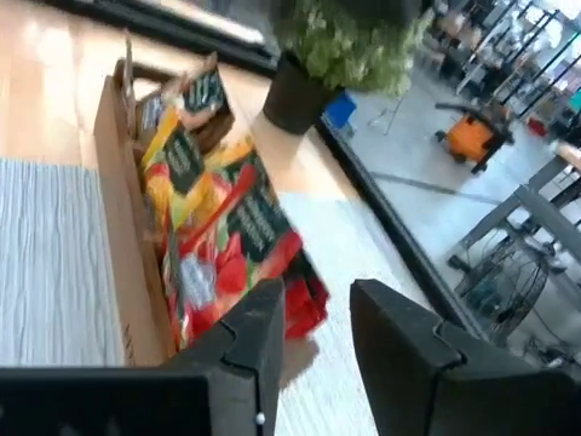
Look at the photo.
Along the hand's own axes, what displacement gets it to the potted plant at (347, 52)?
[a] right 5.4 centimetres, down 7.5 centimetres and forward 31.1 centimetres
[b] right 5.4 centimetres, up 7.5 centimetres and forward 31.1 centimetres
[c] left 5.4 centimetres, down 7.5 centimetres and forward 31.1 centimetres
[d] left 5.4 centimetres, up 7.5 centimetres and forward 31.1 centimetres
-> b
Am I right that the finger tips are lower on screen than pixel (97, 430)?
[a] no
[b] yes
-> a
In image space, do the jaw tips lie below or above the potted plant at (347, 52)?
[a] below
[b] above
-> a
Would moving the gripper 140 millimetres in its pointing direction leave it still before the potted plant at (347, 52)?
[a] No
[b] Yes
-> b
